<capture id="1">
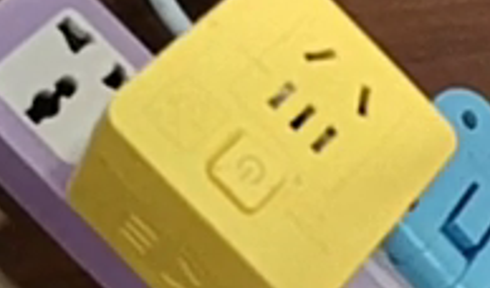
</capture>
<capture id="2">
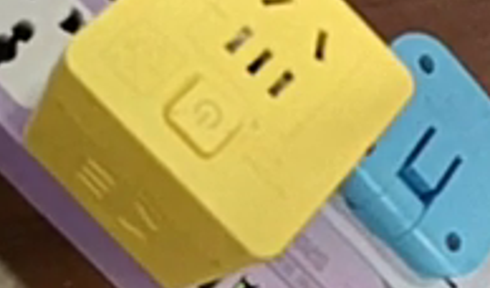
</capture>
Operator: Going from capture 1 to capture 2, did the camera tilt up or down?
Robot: down
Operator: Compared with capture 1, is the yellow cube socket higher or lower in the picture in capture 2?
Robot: higher
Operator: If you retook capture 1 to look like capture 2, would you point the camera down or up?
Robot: down
